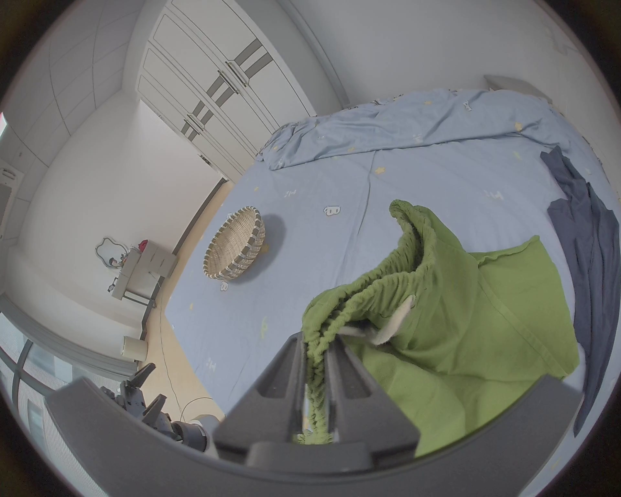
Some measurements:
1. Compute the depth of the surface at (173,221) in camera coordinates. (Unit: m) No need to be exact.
2.50 m
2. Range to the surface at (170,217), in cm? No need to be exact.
244 cm
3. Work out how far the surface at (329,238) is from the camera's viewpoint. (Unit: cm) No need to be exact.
41 cm
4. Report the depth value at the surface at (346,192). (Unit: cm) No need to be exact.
46 cm
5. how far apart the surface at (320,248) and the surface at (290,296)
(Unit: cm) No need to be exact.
14 cm
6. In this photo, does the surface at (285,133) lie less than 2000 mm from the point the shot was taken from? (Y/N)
Y
